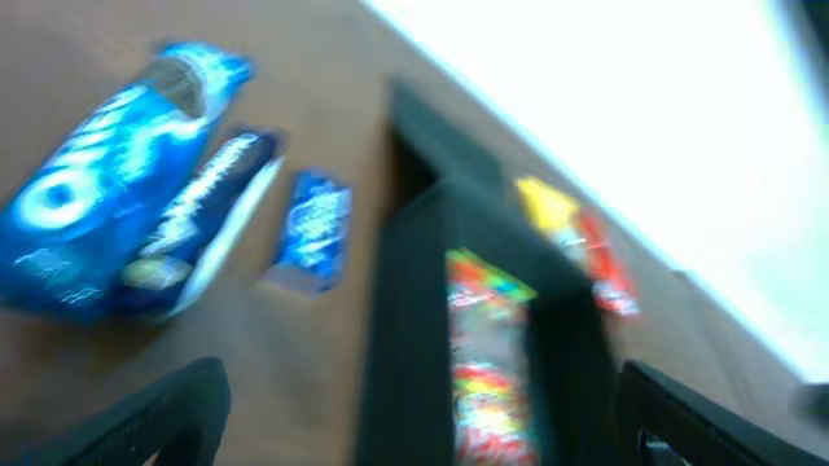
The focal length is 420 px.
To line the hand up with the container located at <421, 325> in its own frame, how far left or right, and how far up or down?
0.003 metres right; 0.078 metres down

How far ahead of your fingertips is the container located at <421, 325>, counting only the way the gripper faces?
0.119 metres

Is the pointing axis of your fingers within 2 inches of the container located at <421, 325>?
No

